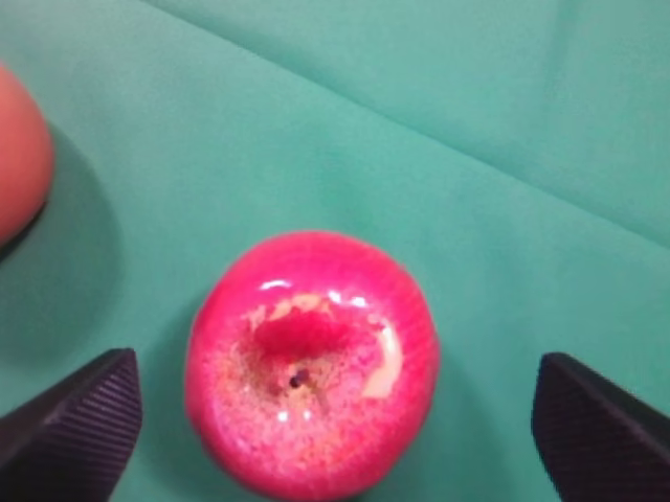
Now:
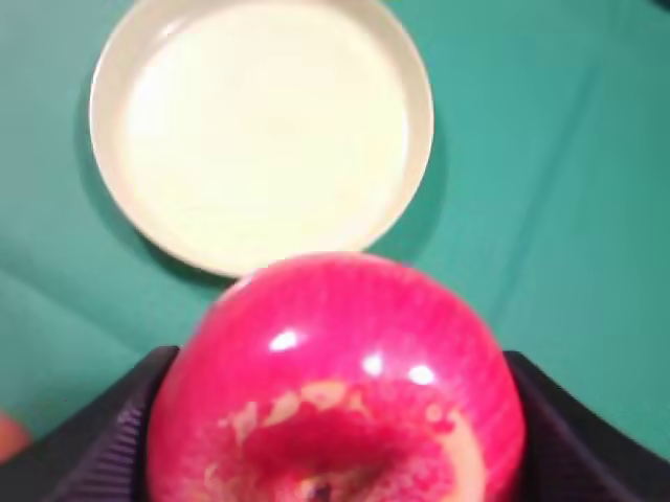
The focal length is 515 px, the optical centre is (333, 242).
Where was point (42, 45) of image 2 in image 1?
out of view
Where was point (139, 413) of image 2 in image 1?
on the gripper
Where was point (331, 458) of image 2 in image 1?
moved
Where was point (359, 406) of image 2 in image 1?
moved
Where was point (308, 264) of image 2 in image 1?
moved
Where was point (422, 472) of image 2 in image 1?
moved
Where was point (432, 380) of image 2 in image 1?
moved
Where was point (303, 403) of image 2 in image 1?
moved
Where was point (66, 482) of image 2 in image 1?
on the gripper
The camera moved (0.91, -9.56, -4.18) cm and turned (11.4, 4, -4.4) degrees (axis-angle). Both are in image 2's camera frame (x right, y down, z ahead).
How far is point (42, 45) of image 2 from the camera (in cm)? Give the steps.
Same point in image 1: out of view, so can't triangulate
Depth by eye: about 27.4 cm
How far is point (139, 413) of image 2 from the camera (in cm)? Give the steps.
Same point in image 1: it moves with the camera, so can't triangulate
Depth by eye: about 9.2 cm
